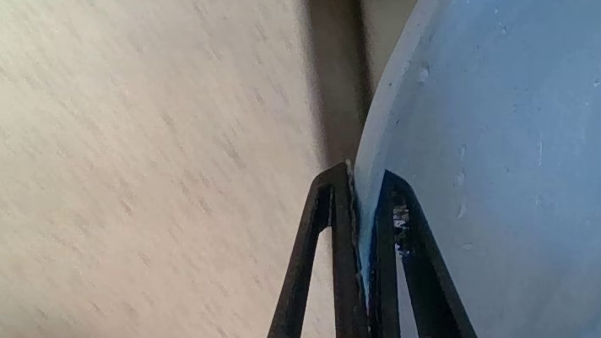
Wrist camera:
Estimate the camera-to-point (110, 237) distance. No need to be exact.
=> approximately 26 centimetres
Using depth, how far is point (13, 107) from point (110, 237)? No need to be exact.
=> approximately 8 centimetres
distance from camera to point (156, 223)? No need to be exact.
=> approximately 26 centimetres
